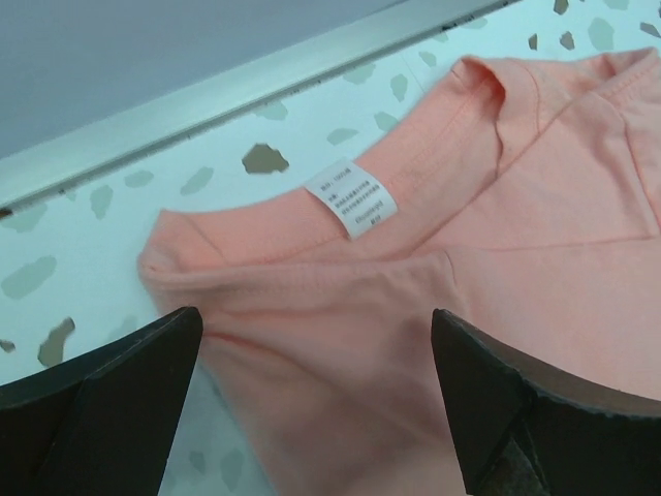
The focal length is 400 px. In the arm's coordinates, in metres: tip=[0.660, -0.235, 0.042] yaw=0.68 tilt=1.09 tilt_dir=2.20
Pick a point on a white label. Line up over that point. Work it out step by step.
White label: at (362, 202)
Where the gripper would land: (313, 320)
Offset right in the image ~ 0.021 m
Offset up in the image ~ 0.053 m
Image right, in the arm's axes = (cos(yaw), sin(yaw)) = (cos(0.68), sin(0.68)) = (0.778, 0.629)
Image up, in the arm's axes = (-sin(yaw), cos(yaw)) = (-0.629, 0.778)
Move = offset right * image right + offset up * image up = 0.021 * (0.778, 0.629) + 0.053 * (-0.629, 0.778) = (-0.017, 0.054) m
New position = tip + move = (0.660, -0.235) + (-0.017, 0.054) = (0.643, -0.181) m
Distance to move = sqrt((-0.017)**2 + 0.054**2) = 0.057 m
Lined up already (within 0.02 m)? 0.057 >= 0.02, so no
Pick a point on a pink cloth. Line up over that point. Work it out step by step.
Pink cloth: at (522, 176)
Where the gripper would land: (313, 320)
Offset right in the image ~ 0.099 m
Offset up in the image ~ 0.069 m
Image right, in the arm's axes = (cos(yaw), sin(yaw)) = (cos(0.68), sin(0.68)) = (0.778, 0.629)
Image up, in the arm's axes = (-sin(yaw), cos(yaw)) = (-0.629, 0.778)
Move = offset right * image right + offset up * image up = 0.099 * (0.778, 0.629) + 0.069 * (-0.629, 0.778) = (0.034, 0.116) m
New position = tip + move = (0.660, -0.235) + (0.034, 0.116) = (0.694, -0.119) m
Distance to move = sqrt(0.034**2 + 0.116**2) = 0.121 m
Lined up already (within 0.02 m)? 0.121 >= 0.02, so no
